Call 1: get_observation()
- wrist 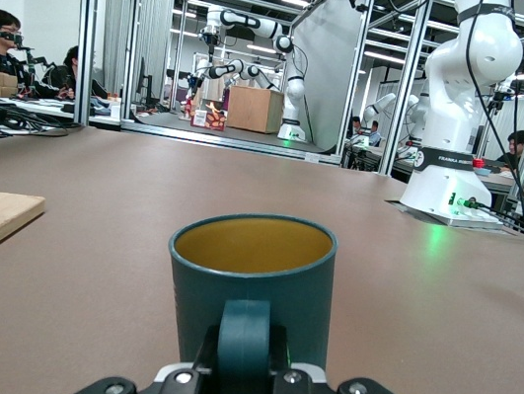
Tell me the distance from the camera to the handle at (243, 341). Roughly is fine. The handle at (243, 341) appears at a camera distance of 0.13 m.
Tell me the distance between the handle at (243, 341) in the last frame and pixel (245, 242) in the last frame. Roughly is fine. Straight-line distance, the handle at (243, 341) in the last frame to pixel (245, 242) in the last frame: 0.08 m.
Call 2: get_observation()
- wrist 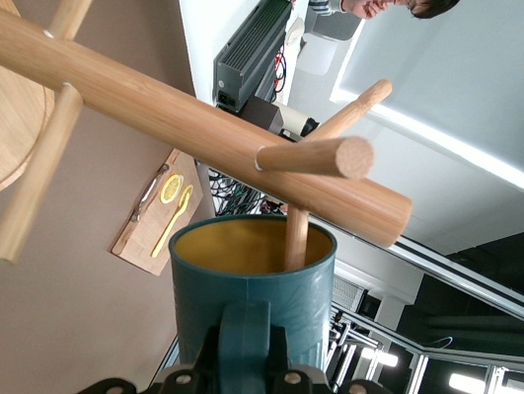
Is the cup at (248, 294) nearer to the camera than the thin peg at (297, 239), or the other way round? In the depth comparison of the thin peg at (297, 239) and the cup at (248, 294), the closer one is the cup.
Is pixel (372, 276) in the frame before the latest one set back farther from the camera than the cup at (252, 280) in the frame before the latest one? Yes.
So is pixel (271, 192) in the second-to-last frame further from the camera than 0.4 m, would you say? Yes.
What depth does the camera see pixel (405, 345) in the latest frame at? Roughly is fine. Pixel (405, 345) in the latest frame lies at roughly 1.90 m from the camera.
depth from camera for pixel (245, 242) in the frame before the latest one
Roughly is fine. Looking through the camera, pixel (245, 242) in the frame before the latest one is about 0.21 m away.
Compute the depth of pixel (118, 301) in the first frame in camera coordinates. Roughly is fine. Along the camera's viewing axis, pixel (118, 301) in the first frame is 0.29 m out.
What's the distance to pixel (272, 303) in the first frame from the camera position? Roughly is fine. Seen from the camera, pixel (272, 303) in the first frame lies at a depth of 0.15 m.
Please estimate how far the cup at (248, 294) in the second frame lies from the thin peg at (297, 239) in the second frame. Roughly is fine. The segment joining the cup at (248, 294) in the second frame and the thin peg at (297, 239) in the second frame has a length of 0.04 m.
